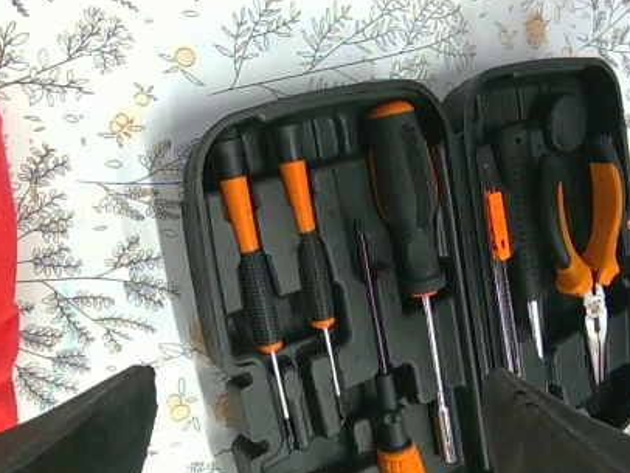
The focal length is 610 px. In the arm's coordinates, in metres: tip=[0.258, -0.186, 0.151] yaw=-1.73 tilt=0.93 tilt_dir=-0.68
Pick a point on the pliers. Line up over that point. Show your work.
Pliers: pixel (584, 273)
Going straight down, the gripper lands at: (146, 316)
Error right in the image ≈ 0.252 m
Error up in the image ≈ 0.013 m
Image right, in the arm's axes = (cos(yaw), sin(yaw)) = (cos(-1.73), sin(-1.73)) = (-0.159, -0.987)
Image up, in the arm's axes = (-sin(yaw), cos(yaw)) = (0.987, -0.159)
Move = error right × image right + error up × image up = 0.252 × (-0.159, -0.987) + 0.013 × (0.987, -0.159) = (-0.027, -0.251) m
New position = tip + move = (0.258, -0.186) + (-0.027, -0.251) = (0.231, -0.437) m
Length of the move = √((-0.027)² + (-0.251)²) = 0.252 m
Already lined up (within 0.02 m)? 0.252 ≥ 0.02, so no
